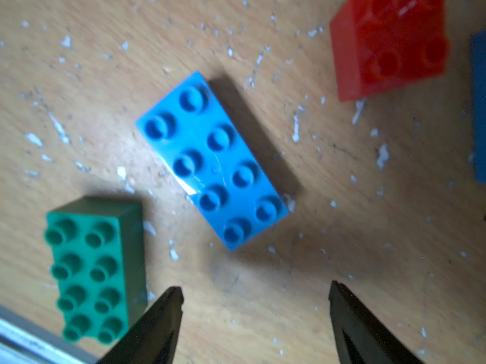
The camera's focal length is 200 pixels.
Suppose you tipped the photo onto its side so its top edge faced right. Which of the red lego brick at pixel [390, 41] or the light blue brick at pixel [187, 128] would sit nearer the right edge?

The red lego brick.

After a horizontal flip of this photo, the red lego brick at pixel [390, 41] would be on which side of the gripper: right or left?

Left.

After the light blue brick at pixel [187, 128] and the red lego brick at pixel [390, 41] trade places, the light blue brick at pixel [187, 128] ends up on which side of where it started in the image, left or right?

Right.

